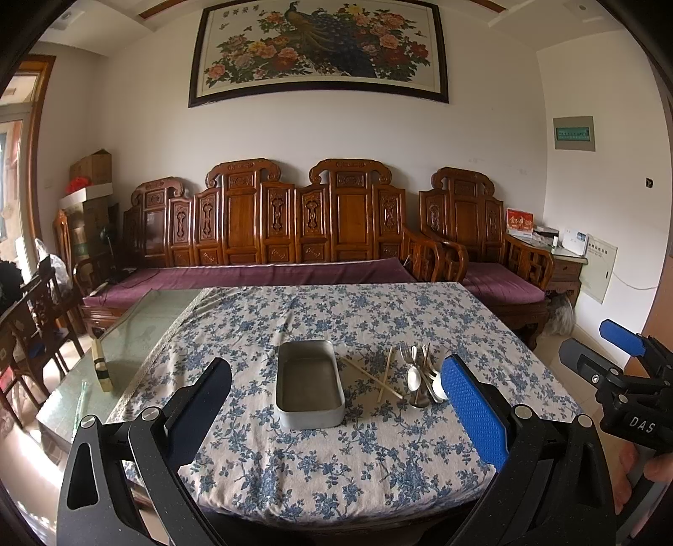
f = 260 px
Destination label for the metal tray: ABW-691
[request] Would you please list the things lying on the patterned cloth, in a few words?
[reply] Metal tray, chopsticks, spoons and other utensils
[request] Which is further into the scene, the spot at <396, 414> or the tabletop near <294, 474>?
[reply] the spot at <396, 414>
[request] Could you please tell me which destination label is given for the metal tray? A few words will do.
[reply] ABW-691
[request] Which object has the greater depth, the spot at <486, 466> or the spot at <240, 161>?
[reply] the spot at <240, 161>
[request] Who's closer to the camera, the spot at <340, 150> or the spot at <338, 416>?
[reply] the spot at <338, 416>
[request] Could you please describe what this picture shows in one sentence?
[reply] A room with carved wooden seating along the wall and a cloth-covered table holding a metal tray and some utensils, with black gripper jaws in the foreground.
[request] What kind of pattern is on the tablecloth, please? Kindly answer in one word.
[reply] Floral
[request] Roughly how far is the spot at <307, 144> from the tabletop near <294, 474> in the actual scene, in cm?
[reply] about 167.2 centimetres
